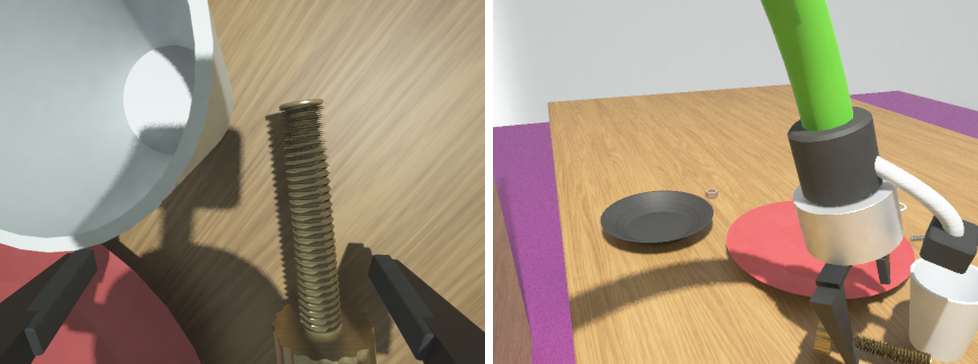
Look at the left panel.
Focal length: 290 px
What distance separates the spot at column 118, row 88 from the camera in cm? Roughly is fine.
12

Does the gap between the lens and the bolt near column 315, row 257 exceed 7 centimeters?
Yes.

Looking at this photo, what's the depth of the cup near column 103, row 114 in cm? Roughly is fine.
11

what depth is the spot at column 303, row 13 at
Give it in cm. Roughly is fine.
11

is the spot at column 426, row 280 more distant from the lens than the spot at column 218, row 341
No.

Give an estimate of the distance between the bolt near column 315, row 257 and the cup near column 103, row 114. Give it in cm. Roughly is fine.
10

